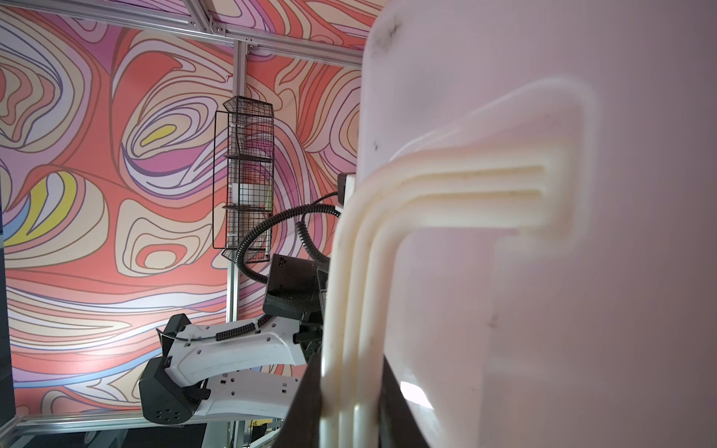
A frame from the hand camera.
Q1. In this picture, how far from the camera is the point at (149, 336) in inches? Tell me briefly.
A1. About 28.8 in from the camera.

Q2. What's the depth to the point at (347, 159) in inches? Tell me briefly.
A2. Roughly 30.7 in.

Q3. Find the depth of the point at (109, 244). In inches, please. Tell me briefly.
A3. Approximately 27.1 in.

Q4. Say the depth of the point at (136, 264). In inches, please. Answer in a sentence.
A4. I'd estimate 27.8 in.

